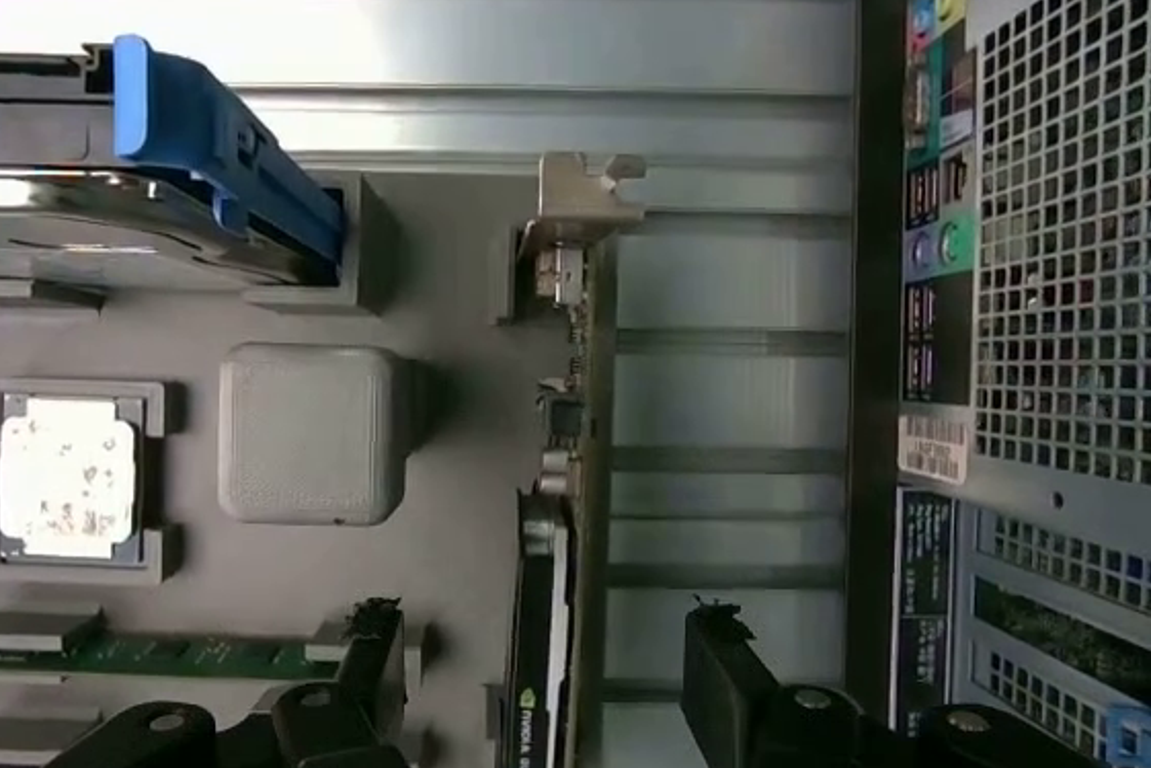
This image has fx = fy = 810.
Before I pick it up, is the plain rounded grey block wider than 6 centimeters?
No.
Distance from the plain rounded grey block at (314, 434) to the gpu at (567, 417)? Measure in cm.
8.1 centimeters.
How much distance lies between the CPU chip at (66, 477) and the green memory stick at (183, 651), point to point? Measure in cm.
6.6 centimeters.
